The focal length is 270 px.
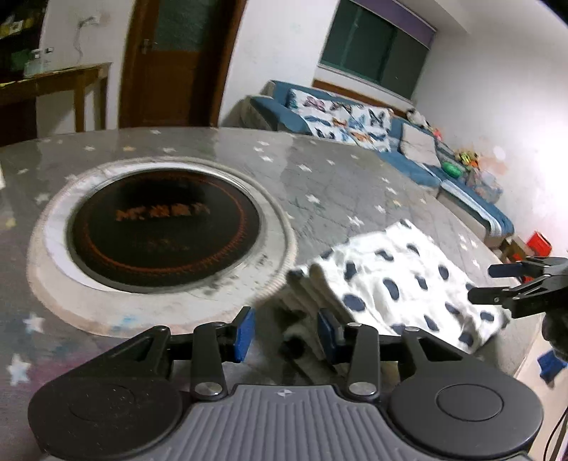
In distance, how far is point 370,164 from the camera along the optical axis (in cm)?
62.6

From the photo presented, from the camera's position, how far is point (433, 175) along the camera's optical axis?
2279 mm

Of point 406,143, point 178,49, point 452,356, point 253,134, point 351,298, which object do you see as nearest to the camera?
point 452,356

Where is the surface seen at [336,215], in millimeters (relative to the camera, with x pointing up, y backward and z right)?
(47, -364, 71)

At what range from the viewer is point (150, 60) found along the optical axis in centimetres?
156.6

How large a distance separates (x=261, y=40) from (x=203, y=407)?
2352mm

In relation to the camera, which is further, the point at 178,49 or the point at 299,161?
the point at 178,49

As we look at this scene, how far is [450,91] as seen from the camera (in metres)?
2.54

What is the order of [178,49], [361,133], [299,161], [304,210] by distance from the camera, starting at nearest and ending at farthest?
1. [304,210]
2. [299,161]
3. [178,49]
4. [361,133]

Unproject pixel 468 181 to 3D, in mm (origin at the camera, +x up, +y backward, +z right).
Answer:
(769, -2396, 2060)

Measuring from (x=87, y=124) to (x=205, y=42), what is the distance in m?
1.20

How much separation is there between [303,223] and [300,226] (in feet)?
0.03

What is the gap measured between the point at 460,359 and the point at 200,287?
0.20m

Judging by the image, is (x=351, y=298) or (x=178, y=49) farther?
(x=178, y=49)

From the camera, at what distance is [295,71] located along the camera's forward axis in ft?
6.32

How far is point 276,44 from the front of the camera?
1.70m

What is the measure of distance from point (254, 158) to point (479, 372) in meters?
0.46

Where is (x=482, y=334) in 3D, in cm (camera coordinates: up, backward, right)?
(-8.8, -20.5, 20.2)

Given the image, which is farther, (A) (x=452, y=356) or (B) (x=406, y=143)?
(B) (x=406, y=143)

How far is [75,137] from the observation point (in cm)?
37.8

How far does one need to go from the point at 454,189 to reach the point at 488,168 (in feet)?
2.72

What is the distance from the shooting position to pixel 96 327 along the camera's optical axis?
151 mm

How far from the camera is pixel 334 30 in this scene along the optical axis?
2.23 meters
